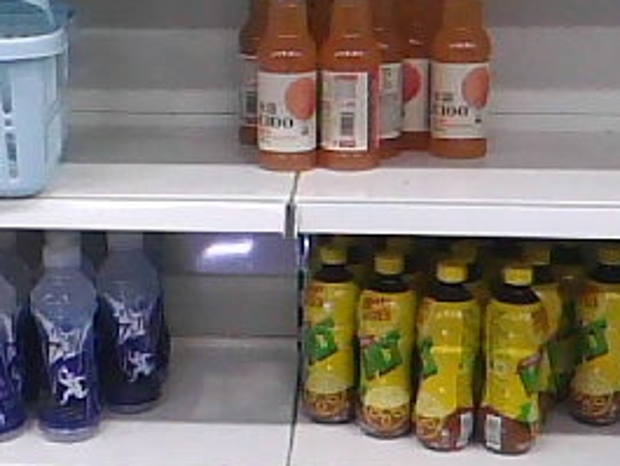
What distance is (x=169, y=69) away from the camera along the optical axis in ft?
4.68

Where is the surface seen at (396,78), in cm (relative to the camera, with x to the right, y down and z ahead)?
(9.2, -16.6, 125.7)

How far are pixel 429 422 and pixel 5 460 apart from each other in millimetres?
455

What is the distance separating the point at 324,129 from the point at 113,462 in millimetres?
418

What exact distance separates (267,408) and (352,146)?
0.34 m

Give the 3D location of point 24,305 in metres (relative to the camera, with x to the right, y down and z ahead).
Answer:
(-0.318, 0.081, 1.277)

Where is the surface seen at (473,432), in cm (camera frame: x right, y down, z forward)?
(17.8, 21.8, 126.5)

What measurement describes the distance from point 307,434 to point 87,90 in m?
0.51

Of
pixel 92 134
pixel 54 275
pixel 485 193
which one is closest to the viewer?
pixel 485 193

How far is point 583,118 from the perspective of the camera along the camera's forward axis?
141.6 cm

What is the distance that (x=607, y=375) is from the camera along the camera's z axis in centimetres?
128.5

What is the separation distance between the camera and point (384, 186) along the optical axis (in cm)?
115.7

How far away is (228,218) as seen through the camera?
111.1 centimetres

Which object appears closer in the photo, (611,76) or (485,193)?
(485,193)

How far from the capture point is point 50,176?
1.14 meters

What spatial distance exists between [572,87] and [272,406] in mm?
524

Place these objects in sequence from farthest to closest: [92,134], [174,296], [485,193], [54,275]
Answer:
[174,296], [92,134], [54,275], [485,193]

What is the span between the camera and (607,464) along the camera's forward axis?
121.9cm

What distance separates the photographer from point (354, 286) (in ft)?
4.12

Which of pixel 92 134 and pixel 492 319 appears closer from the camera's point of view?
pixel 492 319

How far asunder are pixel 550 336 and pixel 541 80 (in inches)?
13.49

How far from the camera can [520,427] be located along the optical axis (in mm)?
1225
